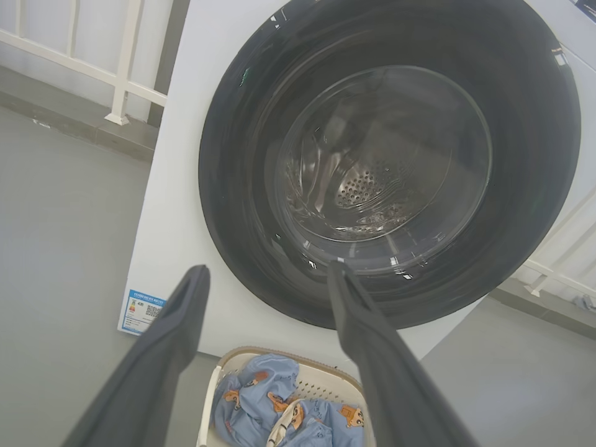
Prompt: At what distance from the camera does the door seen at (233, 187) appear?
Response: 40 cm

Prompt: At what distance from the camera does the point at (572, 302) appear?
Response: 167 cm

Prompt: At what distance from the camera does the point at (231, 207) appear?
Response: 41 cm

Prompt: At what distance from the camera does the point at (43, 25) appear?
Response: 101 cm

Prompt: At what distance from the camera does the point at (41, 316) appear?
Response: 52 cm

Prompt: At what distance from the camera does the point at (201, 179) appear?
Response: 39 cm

